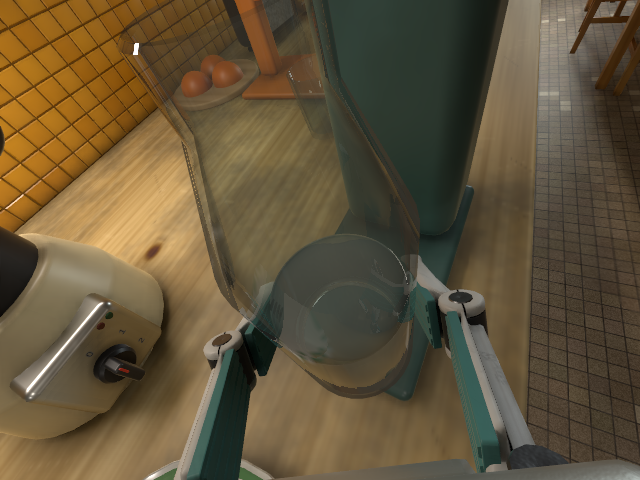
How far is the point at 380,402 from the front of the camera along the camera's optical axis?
8.70 inches

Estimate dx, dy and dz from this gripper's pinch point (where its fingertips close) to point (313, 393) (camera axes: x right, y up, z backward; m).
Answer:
(-0.018, -0.090, -0.067)

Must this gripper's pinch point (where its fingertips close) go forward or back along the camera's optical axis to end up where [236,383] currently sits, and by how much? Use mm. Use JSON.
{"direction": "back", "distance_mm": 56}

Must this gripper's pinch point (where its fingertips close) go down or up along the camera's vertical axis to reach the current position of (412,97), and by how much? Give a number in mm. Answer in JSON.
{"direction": "up", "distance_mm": 118}

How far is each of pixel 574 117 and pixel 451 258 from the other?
1.970 metres

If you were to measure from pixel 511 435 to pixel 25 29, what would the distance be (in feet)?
2.404

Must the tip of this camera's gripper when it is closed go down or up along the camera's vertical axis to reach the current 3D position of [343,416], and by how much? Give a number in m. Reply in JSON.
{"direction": "down", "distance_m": 0.100}

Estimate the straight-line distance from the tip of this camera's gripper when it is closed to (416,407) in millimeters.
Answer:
116

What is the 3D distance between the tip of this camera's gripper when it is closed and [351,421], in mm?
114

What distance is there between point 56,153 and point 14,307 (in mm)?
443

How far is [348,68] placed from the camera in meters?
0.176

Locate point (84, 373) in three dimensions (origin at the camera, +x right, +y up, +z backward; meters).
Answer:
(-0.182, -0.103, -0.224)

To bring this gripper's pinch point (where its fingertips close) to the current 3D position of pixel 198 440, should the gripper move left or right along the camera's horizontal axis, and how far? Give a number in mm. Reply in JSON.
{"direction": "left", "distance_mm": 46}

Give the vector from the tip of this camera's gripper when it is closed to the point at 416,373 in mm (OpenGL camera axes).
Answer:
(59, -65, -46)

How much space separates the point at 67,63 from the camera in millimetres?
506

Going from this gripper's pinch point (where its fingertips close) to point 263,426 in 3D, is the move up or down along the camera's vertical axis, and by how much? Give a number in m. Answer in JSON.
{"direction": "down", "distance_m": 0.113}

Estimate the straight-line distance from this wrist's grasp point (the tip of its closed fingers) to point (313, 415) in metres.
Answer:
0.119

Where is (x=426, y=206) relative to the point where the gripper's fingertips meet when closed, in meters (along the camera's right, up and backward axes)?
(0.074, 0.061, -0.068)

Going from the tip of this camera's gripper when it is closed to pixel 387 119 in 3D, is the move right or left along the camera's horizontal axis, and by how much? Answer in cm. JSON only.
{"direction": "right", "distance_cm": 3.2}

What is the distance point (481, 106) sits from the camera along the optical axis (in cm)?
19.4
